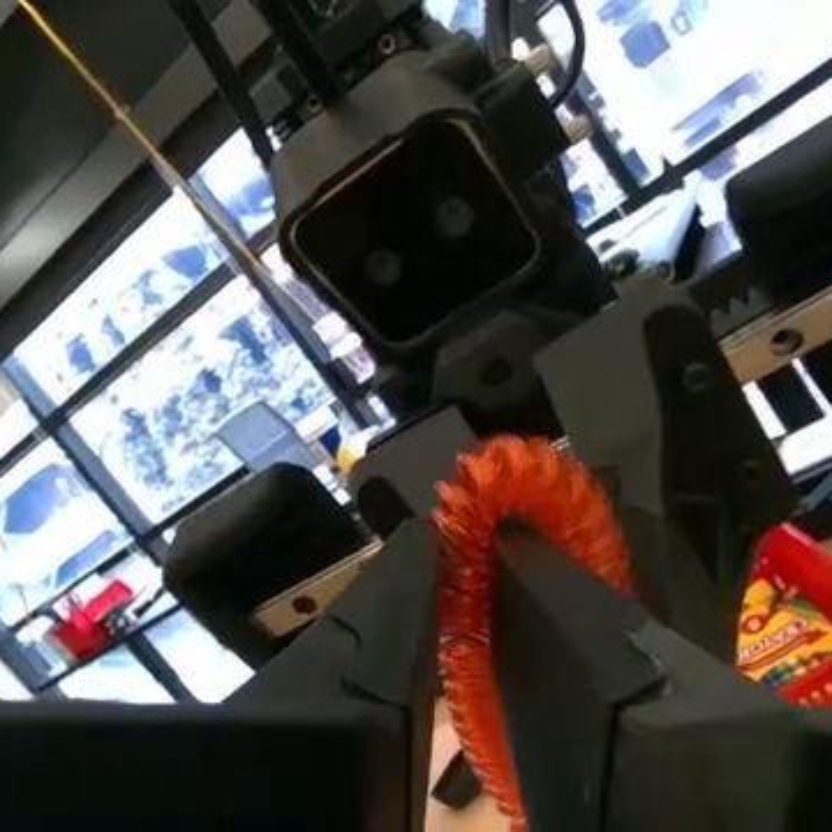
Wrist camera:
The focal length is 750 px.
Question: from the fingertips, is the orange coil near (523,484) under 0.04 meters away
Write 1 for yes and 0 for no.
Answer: 1

